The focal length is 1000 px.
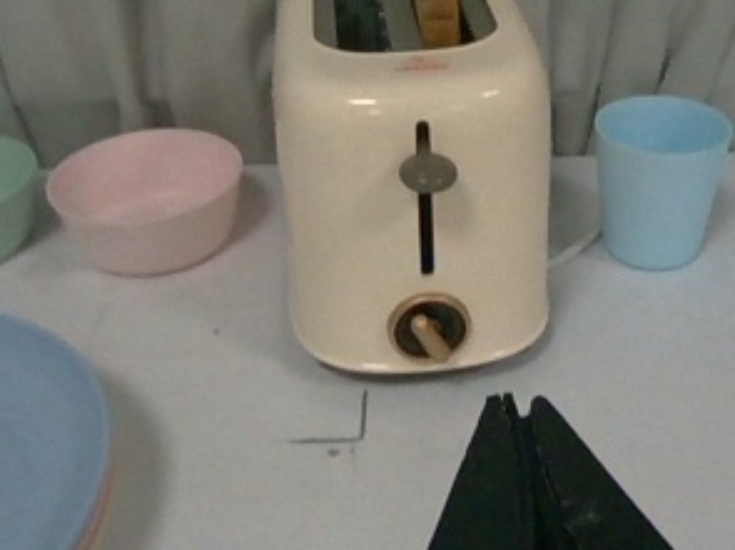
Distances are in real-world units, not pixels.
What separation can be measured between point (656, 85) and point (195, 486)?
40.5cm

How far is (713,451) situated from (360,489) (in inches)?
6.53

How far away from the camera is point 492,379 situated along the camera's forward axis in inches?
20.30

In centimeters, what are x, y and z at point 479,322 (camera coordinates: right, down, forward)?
(5.5, 2.3, 48.7)

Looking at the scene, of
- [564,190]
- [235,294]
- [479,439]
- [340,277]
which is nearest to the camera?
[479,439]

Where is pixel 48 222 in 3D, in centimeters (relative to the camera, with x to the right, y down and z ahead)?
(-21.3, -3.6, 67.0)

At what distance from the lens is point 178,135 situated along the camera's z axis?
668 mm

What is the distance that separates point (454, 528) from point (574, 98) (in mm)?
619

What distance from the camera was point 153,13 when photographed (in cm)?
63.4

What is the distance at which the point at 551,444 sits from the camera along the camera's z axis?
9.1 cm

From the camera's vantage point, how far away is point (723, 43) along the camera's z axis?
2.071 feet

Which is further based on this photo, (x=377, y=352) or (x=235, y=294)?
(x=235, y=294)

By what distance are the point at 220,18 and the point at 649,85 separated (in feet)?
0.945

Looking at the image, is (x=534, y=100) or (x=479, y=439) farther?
(x=534, y=100)

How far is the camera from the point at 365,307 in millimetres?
478

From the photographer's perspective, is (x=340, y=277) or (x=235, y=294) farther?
(x=235, y=294)

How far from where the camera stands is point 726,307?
0.560 meters

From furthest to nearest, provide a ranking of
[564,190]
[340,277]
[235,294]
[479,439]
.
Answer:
[564,190] → [235,294] → [340,277] → [479,439]

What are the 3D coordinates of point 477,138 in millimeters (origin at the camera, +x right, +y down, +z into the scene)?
(49, -61, 436)

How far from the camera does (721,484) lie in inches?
17.72

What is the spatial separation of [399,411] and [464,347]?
45 millimetres

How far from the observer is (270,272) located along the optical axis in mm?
608

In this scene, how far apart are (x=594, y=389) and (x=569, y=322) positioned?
5.9 cm
